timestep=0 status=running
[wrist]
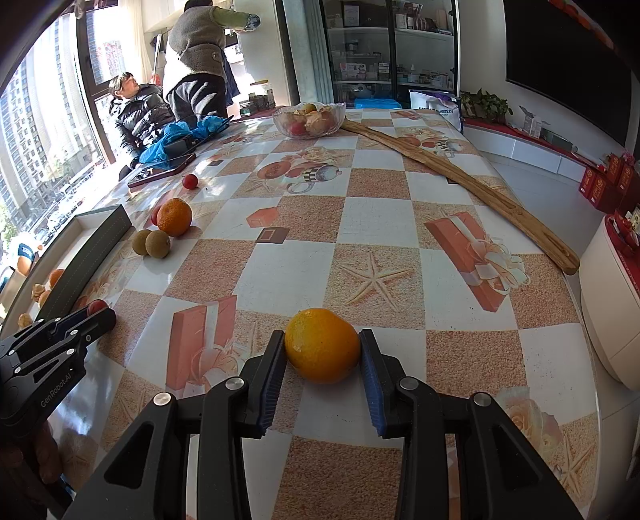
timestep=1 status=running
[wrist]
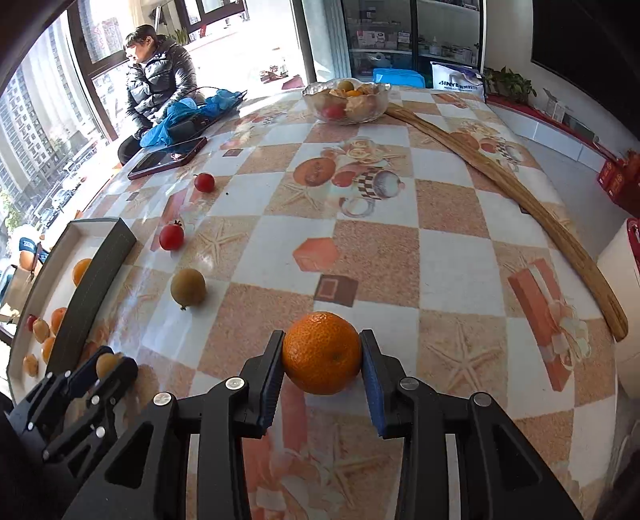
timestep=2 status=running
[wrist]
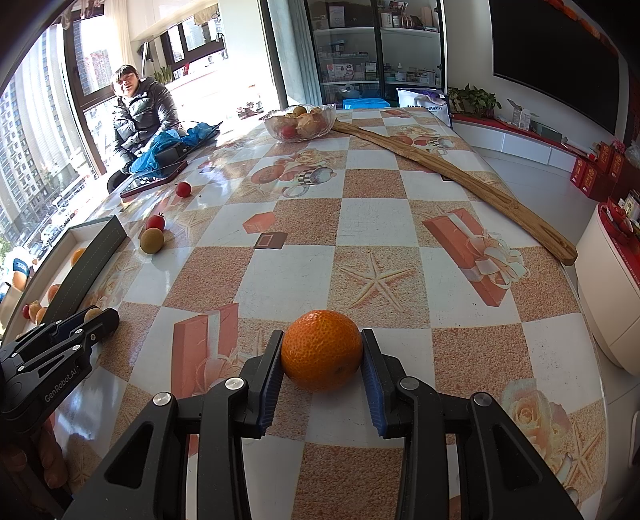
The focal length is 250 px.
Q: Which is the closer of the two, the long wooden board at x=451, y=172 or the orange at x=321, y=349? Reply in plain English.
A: The orange is nearer the lens.
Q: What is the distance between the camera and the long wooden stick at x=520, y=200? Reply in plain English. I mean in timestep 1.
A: About 6.6 inches from the camera.
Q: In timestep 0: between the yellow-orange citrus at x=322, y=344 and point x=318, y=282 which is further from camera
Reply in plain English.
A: Point x=318, y=282.
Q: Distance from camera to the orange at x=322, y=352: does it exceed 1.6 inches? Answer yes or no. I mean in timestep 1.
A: yes
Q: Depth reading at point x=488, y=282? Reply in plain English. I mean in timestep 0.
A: It's 5.5 inches away.
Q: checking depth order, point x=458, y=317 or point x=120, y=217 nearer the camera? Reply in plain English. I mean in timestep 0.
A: The nearer one is point x=458, y=317.
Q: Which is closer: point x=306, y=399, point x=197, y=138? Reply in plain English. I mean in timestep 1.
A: Point x=306, y=399 is nearer.
